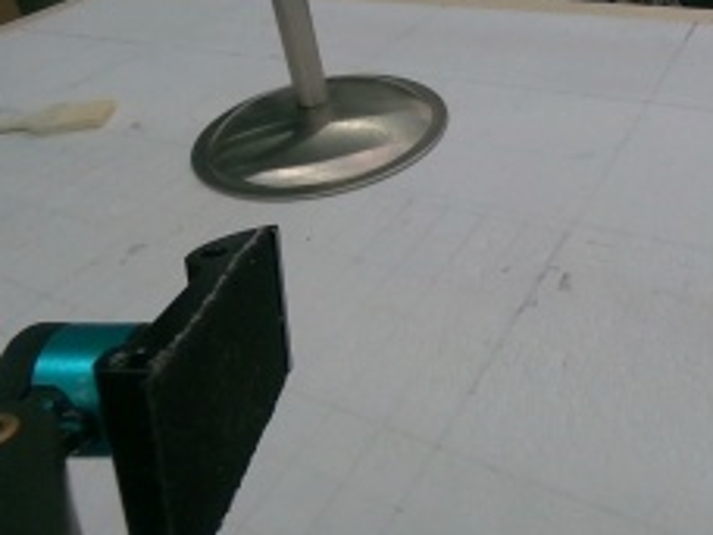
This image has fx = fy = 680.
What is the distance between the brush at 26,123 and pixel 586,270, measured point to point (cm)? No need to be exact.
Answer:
approx 39 cm
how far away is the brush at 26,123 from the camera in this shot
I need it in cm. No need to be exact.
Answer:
48 cm.
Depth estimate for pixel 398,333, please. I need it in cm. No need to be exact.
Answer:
It's about 26 cm away.
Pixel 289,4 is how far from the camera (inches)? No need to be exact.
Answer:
Roughly 14 in.
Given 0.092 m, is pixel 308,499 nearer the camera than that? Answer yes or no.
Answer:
no
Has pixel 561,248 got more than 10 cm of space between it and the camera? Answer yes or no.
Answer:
yes
